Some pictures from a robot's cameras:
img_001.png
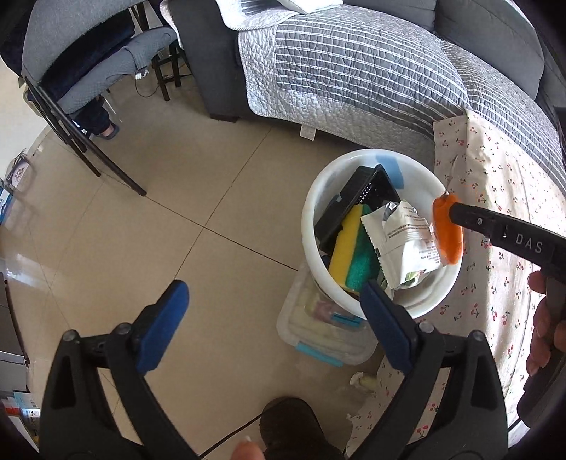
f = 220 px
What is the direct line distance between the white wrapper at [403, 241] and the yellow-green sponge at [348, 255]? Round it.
0.05 meters
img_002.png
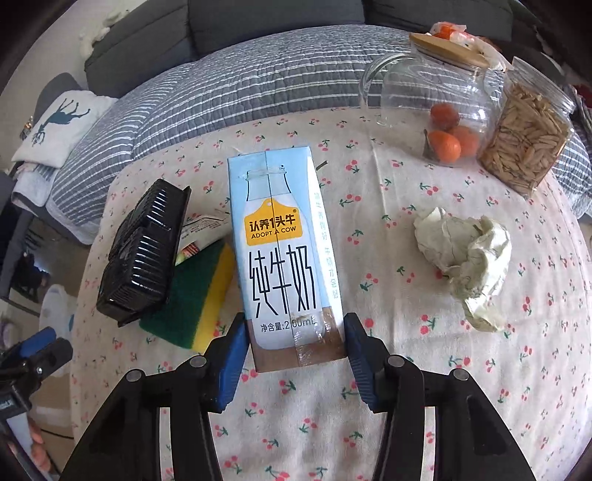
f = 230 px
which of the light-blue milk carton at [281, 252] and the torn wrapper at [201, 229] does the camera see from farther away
the torn wrapper
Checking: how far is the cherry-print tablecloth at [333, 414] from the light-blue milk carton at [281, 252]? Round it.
0.11 meters
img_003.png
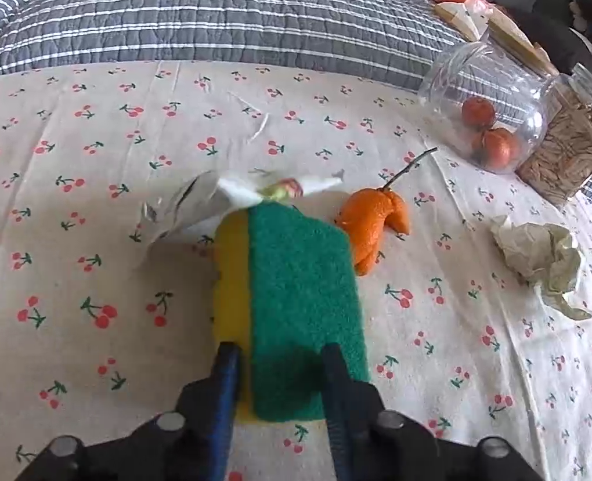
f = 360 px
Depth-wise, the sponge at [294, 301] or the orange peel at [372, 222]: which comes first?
the sponge
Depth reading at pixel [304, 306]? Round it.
0.13 meters
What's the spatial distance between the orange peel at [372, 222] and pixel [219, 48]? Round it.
0.22 meters
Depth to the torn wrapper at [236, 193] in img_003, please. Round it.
0.14 meters
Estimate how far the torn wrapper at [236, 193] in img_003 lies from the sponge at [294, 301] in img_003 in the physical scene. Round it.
0.05 meters
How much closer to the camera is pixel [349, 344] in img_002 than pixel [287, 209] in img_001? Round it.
0.47 meters
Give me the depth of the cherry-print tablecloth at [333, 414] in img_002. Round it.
0.13 meters
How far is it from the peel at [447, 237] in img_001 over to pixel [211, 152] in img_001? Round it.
0.69 meters
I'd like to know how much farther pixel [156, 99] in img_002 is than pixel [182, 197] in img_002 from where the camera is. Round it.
0.22 meters
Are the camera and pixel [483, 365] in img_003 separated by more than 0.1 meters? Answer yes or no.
yes
